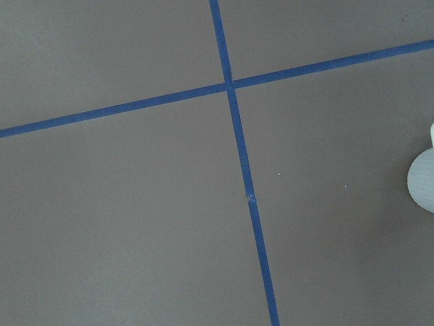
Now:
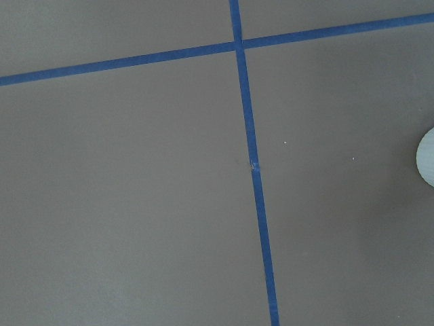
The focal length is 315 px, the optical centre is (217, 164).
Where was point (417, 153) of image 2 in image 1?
[408, 178]
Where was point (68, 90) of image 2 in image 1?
[75, 136]
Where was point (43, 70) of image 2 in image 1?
[52, 119]
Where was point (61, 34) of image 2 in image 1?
[66, 85]
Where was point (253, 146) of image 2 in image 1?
[249, 178]
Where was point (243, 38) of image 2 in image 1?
[233, 79]
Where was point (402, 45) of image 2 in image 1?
[386, 75]
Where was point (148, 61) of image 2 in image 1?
[146, 105]
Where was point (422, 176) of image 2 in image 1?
[415, 201]
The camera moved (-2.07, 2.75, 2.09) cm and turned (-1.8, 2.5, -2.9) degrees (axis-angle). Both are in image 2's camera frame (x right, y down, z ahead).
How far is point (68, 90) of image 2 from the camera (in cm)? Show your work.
Match in image 1: (75, 136)
Lens distortion: small
Corrected for the turn = (75, 136) rotated by (1.8, -2.5, 2.9) degrees = (59, 118)
Parallax in y = 118 - 90 = 28 px
Pixels from centre = 118 - 164 = -46 px
Depth = (focal length * move down - pixels from centre * move ahead) / parallax = (315 * 2.75 - (-46) * 2.09) / 28 = (866.25 - (-96.14)) / 28 = 962.39 / 28 = 34.4 cm
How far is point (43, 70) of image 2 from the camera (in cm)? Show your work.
Match in image 1: (52, 119)
Lens distortion: small
Corrected for the turn = (52, 119) rotated by (1.8, -2.5, 2.9) degrees = (36, 99)
Parallax in y = 99 - 70 = 29 px
Pixels from centre = 99 - 164 = -65 px
Depth = (focal length * move down - pixels from centre * move ahead) / parallax = (315 * 2.75 - (-65) * 2.09) / 29 = (866.25 - (-135.85)) / 29 = 1002.1 / 29 = 34.6 cm
